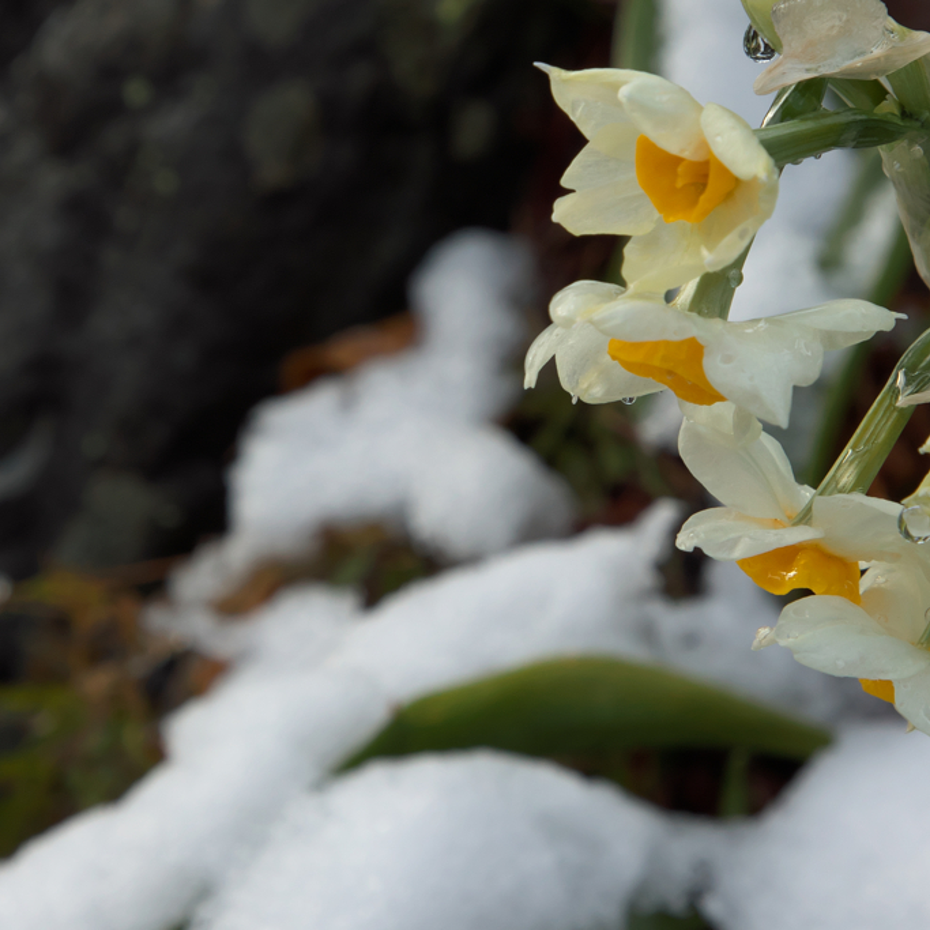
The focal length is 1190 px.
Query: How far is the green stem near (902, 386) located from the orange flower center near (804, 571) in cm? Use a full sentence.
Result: The actual distance between the green stem near (902, 386) and the orange flower center near (804, 571) is close to 1.9 centimetres.
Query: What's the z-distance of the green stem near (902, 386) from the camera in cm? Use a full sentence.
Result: Measured from the camera, the green stem near (902, 386) is 10.4 centimetres away.
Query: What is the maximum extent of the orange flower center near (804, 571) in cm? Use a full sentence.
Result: The physical length of the orange flower center near (804, 571) comes to roughly 1.1 centimetres.
